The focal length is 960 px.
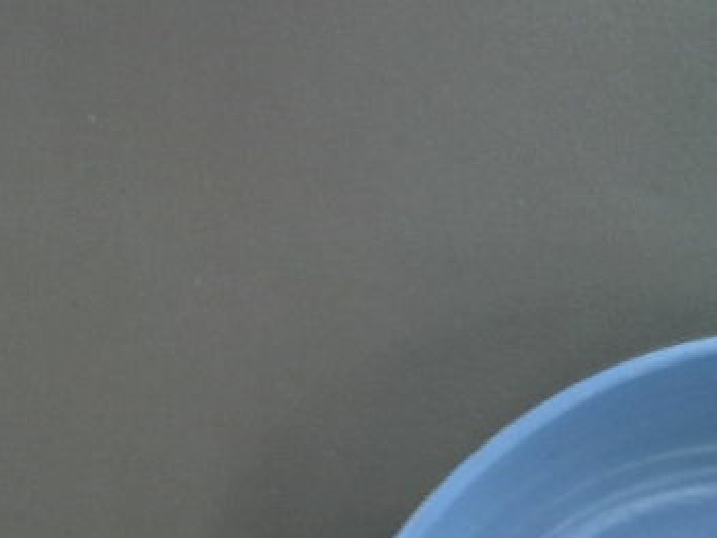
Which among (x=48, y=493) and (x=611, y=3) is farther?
(x=611, y=3)

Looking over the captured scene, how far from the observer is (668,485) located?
0.599 ft

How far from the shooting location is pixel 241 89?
0.197 metres

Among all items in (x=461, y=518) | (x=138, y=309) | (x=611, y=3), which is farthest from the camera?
(x=611, y=3)

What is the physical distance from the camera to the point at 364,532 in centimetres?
17.8

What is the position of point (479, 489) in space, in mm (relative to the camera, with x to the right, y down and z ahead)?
(20, 36, 160)

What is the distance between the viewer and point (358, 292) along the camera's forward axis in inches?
7.51

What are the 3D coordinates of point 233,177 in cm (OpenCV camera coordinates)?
(-2.5, -1.8, 19.1)

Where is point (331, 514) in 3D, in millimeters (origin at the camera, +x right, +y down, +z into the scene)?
(-5, 46, 178)

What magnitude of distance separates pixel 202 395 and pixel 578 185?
0.295 feet

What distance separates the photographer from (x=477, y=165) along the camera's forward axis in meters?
0.204

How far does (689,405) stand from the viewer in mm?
176

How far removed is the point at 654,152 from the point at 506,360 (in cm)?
5.7

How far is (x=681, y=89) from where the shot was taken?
0.718ft

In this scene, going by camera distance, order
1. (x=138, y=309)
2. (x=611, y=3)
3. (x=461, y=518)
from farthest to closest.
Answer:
(x=611, y=3)
(x=138, y=309)
(x=461, y=518)

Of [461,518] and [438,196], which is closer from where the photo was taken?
[461,518]

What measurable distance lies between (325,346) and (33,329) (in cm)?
5.6

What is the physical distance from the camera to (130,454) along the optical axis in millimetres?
173

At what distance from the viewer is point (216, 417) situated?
178 millimetres

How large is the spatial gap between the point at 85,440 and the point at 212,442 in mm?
24

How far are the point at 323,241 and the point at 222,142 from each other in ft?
0.094

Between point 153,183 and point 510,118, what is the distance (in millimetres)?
76

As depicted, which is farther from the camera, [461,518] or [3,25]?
[3,25]
